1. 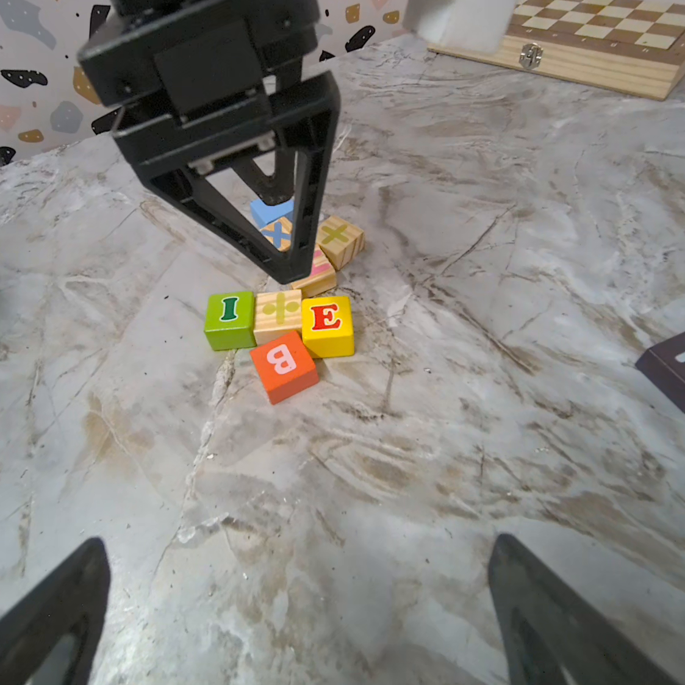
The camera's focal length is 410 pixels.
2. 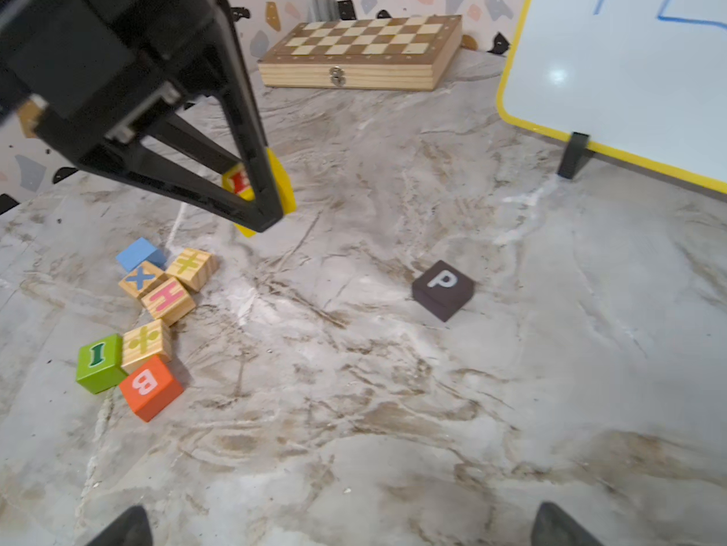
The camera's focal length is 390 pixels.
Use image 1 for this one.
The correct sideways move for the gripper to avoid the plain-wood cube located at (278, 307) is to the right.
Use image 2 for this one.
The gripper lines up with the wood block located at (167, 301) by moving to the left.
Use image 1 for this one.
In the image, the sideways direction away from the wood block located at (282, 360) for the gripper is right.
